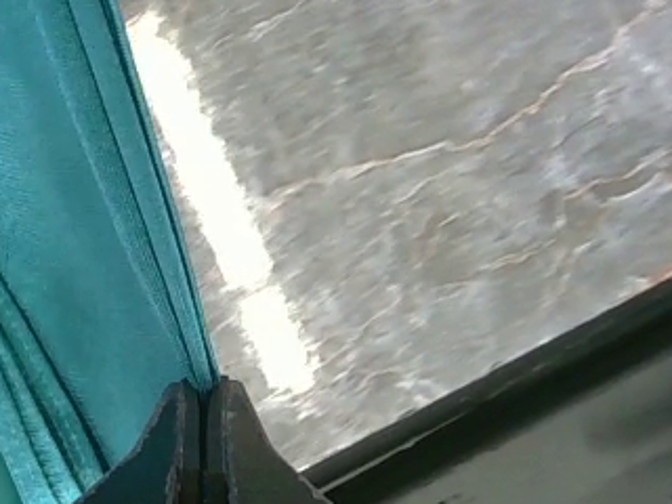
### distance camera point (355,412)
[millimetres]
About 226 mm

### point (318,418) further from lens than point (263,45)
Yes or no?
Yes

### Has point (631,431) got more than 100 mm of space between it and the camera? Yes or no?
Yes

### Point (628,15) is how far from the camera (millimetres)?
About 231 mm

